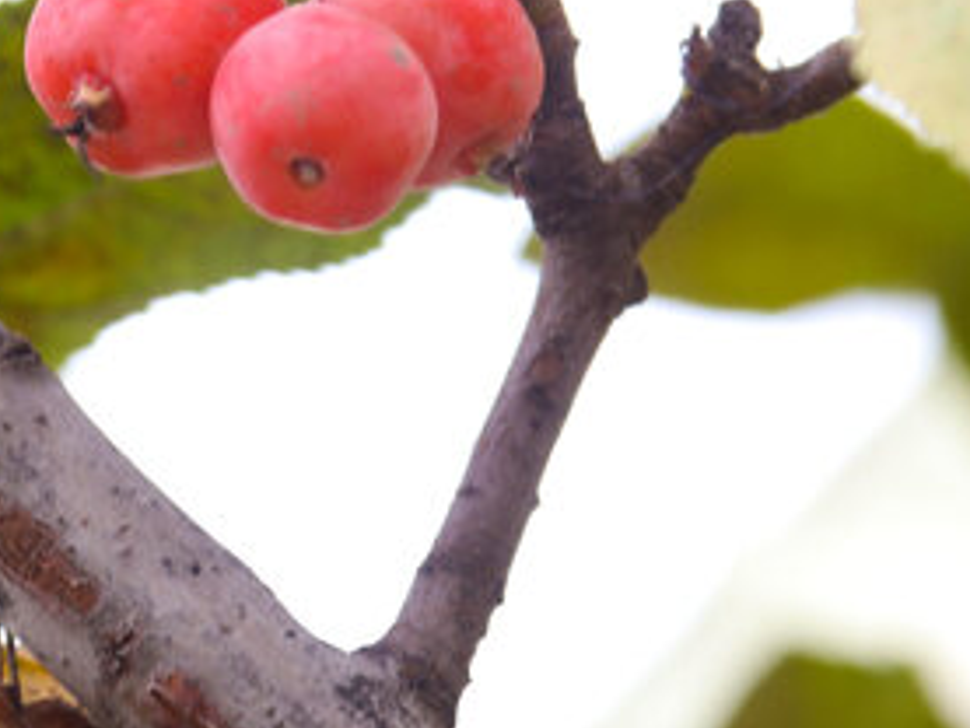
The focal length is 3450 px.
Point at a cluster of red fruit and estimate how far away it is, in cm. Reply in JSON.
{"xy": [281, 71], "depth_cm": 30.1}
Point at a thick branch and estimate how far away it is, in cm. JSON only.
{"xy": [579, 330], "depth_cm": 31.5}
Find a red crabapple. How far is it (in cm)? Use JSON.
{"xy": [141, 40], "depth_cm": 31.5}
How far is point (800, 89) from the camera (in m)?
0.319
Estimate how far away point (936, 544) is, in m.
0.457
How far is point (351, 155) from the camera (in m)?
0.301
